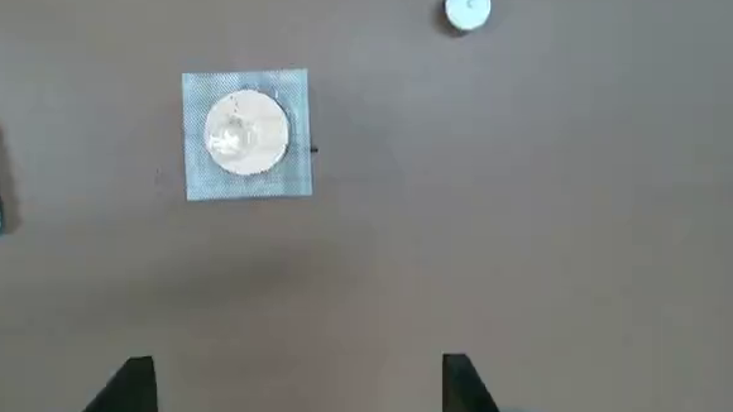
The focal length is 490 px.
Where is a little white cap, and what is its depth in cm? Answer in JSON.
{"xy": [468, 4], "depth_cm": 55.6}
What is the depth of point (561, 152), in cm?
60.7
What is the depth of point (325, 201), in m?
0.620
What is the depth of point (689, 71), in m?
0.592
